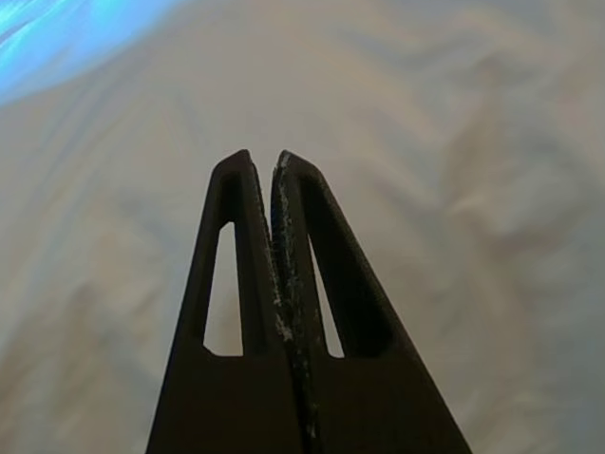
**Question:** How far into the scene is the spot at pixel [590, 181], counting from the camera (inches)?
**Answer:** Approximately 15.4 in.

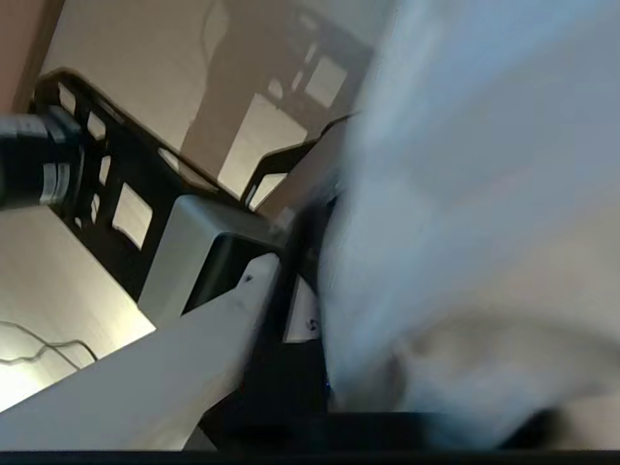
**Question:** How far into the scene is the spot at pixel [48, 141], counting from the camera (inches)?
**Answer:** Approximately 14.8 in.

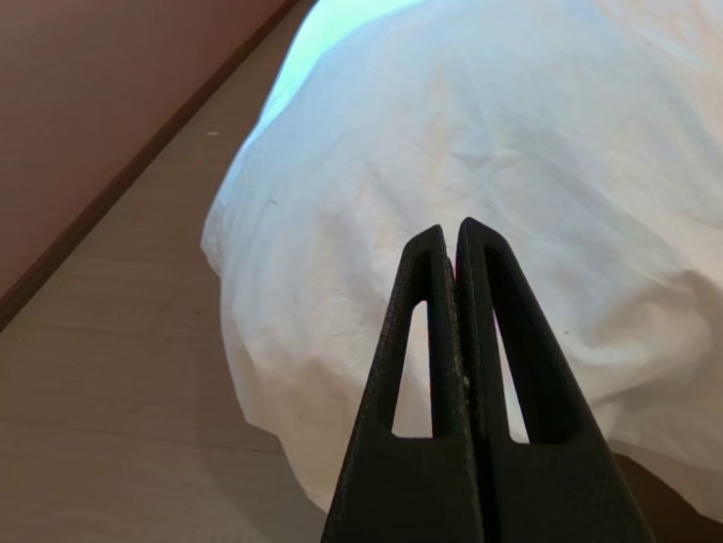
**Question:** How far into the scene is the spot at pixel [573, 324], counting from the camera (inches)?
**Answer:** Approximately 14.0 in.

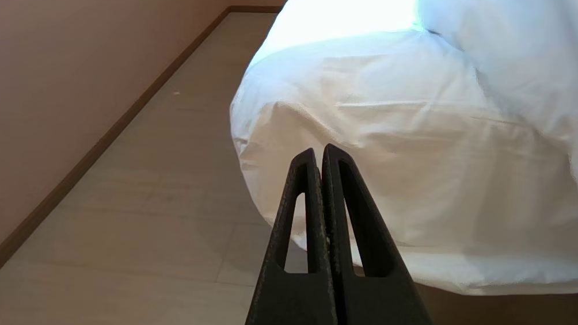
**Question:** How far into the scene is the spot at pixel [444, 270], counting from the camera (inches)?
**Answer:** Approximately 20.7 in.

